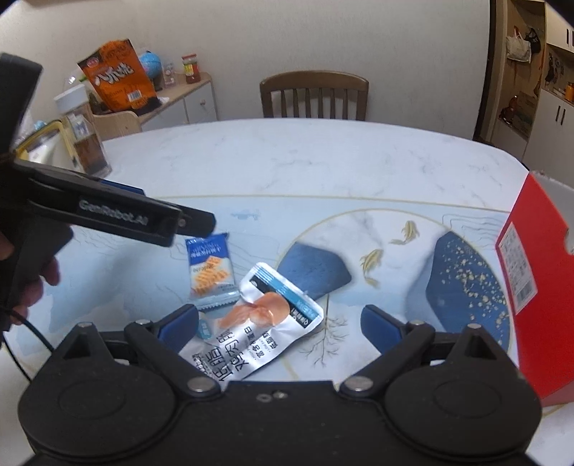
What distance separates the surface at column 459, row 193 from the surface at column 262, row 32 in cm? 102.4 cm
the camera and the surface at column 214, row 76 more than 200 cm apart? nope
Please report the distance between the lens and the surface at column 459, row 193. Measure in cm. 33.6 cm
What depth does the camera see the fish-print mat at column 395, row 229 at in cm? 28.7 cm
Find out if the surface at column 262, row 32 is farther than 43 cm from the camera yep
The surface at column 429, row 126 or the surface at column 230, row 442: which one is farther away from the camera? the surface at column 429, row 126
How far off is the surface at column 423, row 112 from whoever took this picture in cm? 100.3 cm
